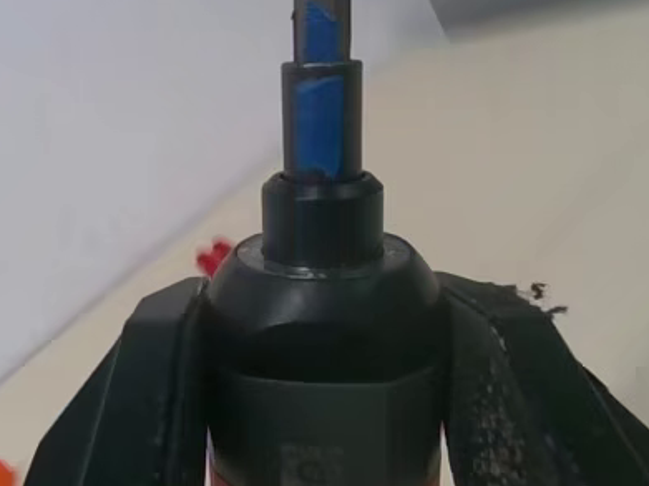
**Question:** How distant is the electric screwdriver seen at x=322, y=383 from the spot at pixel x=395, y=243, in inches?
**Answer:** The distance of the spot at pixel x=395, y=243 from the electric screwdriver seen at x=322, y=383 is about 0.9 inches.

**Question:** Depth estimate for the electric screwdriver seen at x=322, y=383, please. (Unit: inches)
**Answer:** The electric screwdriver seen at x=322, y=383 is at a depth of 3.1 inches.

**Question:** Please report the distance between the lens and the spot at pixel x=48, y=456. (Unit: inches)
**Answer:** The spot at pixel x=48, y=456 has a depth from the camera of 2.5 inches.

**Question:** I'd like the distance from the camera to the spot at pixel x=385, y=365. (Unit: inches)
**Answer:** Relative to the camera, the spot at pixel x=385, y=365 sits at a depth of 3.2 inches.

